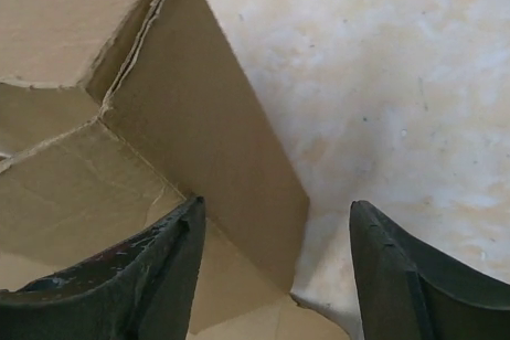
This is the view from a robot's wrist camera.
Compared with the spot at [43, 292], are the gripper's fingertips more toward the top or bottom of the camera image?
top
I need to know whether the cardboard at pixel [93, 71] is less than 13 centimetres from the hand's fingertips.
yes
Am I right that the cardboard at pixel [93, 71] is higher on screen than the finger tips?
yes
